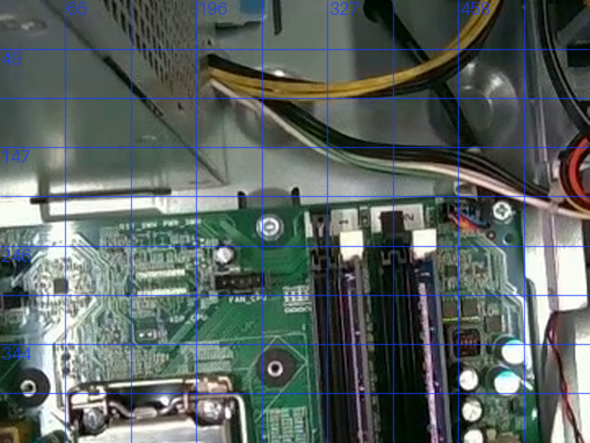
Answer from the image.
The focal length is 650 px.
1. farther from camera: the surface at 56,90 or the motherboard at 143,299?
The motherboard at 143,299.
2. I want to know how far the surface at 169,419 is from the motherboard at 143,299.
1.5 inches.
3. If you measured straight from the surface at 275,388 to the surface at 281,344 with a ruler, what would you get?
0.5 inches.
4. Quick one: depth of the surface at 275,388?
7.8 inches.
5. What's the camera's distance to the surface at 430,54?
8.5 inches.
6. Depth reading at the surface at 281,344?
7.9 inches.
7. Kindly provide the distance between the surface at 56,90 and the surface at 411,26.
5.7 inches.
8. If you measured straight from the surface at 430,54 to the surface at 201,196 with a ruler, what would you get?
3.5 inches.
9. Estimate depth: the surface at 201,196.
8.3 inches.
